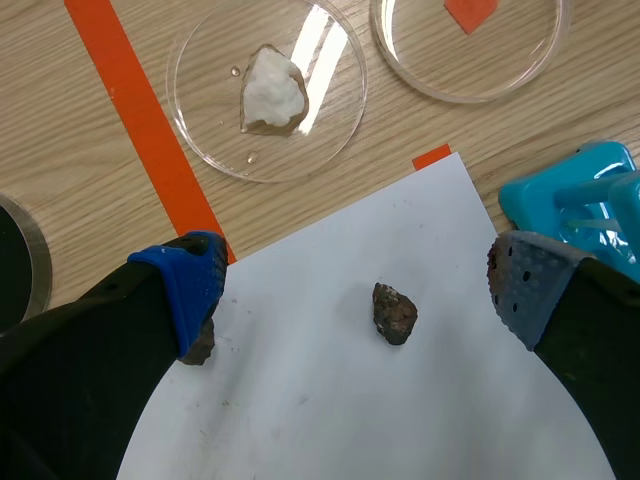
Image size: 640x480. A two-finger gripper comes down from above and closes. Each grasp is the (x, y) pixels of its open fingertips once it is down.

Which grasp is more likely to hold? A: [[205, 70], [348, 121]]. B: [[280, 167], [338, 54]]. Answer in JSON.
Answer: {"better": "A", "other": "slips"}

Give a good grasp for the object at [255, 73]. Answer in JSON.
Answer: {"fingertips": [[219, 115], [327, 82]]}

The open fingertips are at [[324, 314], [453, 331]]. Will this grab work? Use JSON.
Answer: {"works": true}

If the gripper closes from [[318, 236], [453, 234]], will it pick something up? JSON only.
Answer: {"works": false, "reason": "misses"}

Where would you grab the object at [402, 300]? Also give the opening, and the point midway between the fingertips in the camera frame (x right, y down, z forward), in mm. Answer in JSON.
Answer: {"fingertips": [[350, 313], [432, 309]], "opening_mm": 39, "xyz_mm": [32, 30, 186]}

